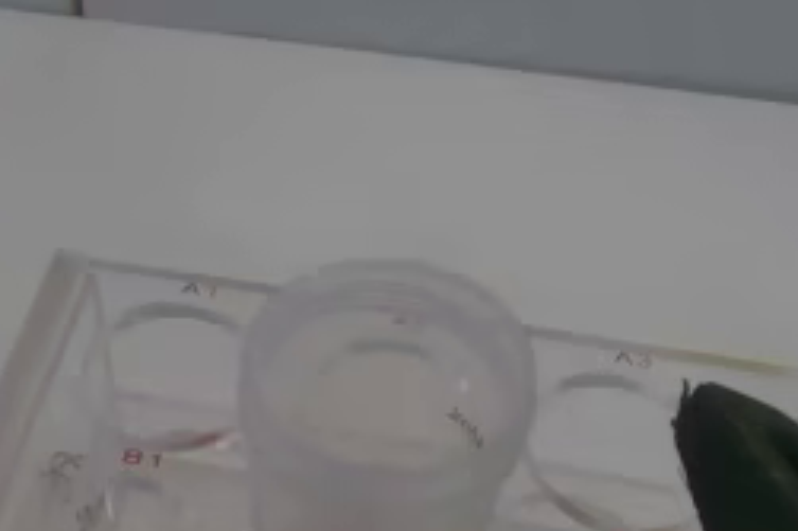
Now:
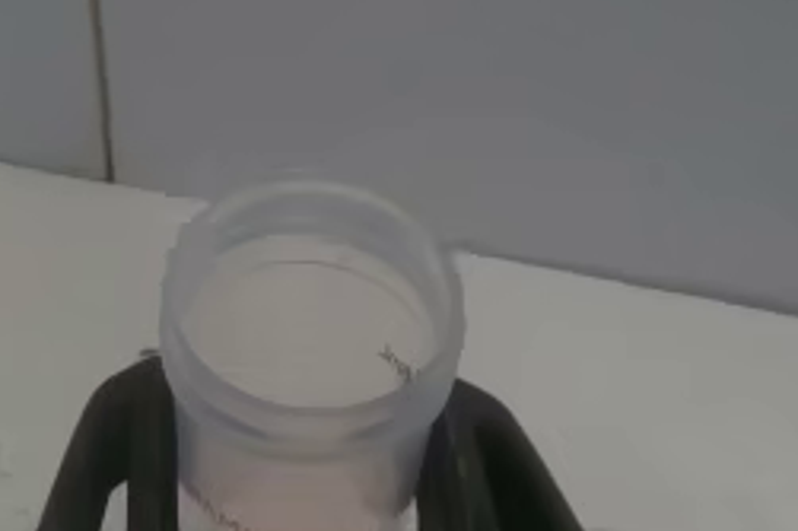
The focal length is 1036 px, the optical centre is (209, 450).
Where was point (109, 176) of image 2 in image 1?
[77, 10]
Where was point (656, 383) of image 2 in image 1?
[790, 213]
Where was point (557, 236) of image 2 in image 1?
[647, 40]
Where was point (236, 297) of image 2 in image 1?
moved
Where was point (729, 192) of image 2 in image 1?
out of view
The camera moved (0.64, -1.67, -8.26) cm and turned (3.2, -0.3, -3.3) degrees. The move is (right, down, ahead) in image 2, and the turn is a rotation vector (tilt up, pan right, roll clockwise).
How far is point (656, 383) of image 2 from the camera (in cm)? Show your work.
Match in image 1: (790, 213)
Lens distortion: small
Without the rotation = (790, 213) rotated by (-3.2, 0.3, 3.3) degrees = (802, 306)
Shift in x = 802 - 656 = 146 px
Pixels from centre = 802 - 209 = 593 px
Depth = (focal length * move right - pixels from centre * move ahead) / shift = (1036 * 0.64 - 593 * (-8.26)) / 146 = (663.04 - (-4898.18)) / 146 = 5561.22 / 146 = 38.1 cm
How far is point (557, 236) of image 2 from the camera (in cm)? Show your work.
Match in image 1: (647, 40)
Lens distortion: small
Without the rotation = (647, 40) rotated by (-3.2, 0.3, 3.3) degrees = (666, 130)
Shift in x = 666 - 557 = 109 px
Pixels from centre = 666 - 209 = 457 px
Depth = (focal length * move right - pixels from centre * move ahead) / shift = (1036 * 0.64 - 457 * (-8.26)) / 109 = (663.04 - (-3774.82)) / 109 = 4437.86 / 109 = 40.7 cm
